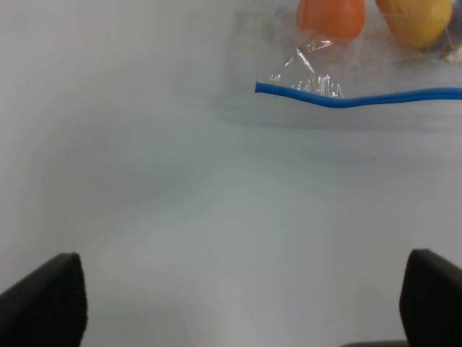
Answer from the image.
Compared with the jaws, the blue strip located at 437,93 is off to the right.
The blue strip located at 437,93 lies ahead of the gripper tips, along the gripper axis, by 38.2 cm.
